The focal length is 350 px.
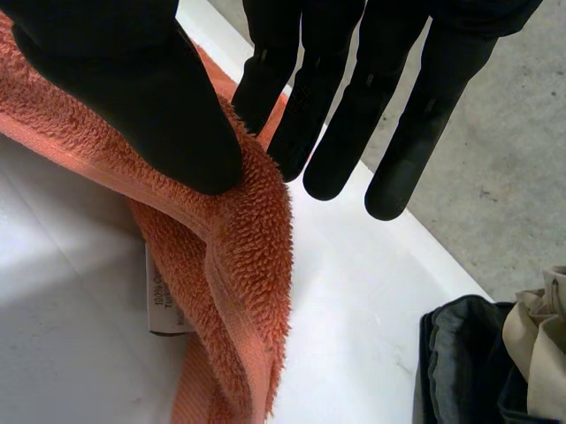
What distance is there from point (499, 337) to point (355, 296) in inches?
4.14

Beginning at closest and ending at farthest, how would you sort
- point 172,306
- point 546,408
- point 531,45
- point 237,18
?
point 172,306 < point 546,408 < point 531,45 < point 237,18

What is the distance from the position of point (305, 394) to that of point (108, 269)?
116mm

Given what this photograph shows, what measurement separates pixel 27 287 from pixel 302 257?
178mm

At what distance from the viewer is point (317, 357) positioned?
205mm

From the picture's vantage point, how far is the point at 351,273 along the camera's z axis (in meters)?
0.301

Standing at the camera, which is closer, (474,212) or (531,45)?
(531,45)

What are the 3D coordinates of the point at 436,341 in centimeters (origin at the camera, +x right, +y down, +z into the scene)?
(12.6, 10.7, 27.9)

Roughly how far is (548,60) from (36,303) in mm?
635

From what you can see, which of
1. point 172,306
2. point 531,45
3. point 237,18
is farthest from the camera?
point 237,18

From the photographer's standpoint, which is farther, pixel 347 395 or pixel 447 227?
pixel 447 227

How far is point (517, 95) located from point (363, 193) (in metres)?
0.273

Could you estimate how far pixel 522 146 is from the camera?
0.517m

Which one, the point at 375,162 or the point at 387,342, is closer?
the point at 387,342

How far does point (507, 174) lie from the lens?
53.3 centimetres

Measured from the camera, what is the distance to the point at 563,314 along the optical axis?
23.6 cm

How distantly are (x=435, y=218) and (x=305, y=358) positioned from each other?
0.474 metres

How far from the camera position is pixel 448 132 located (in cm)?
55.7

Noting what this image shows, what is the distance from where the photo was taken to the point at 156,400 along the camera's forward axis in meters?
0.132

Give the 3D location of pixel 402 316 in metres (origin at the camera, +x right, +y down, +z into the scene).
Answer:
(0.110, 0.096, 0.310)

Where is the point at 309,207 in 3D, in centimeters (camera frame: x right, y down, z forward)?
(2.9, -0.2, 33.6)

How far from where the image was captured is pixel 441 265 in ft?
1.677

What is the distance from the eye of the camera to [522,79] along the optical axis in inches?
19.70
